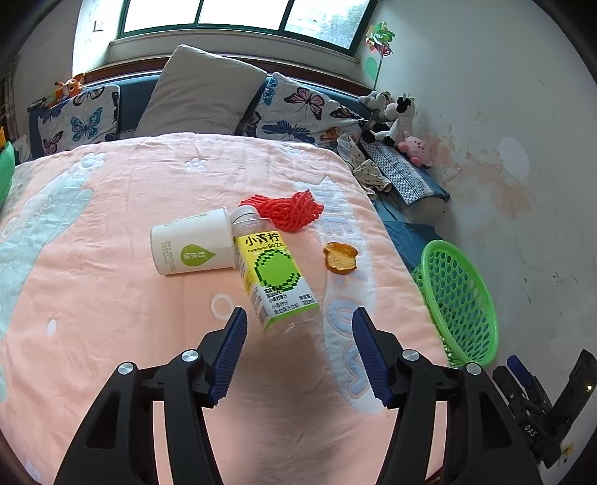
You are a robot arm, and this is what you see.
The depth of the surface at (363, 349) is 3.9 inches.
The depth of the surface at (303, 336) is 9.3 inches.
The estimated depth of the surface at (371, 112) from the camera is 46.5 inches.
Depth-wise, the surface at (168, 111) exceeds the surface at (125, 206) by 20.1 inches.
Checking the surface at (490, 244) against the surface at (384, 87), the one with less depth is the surface at (490, 244).
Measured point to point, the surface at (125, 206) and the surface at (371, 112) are 55.5 inches apart.
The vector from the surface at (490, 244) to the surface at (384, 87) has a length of 48.6 inches.
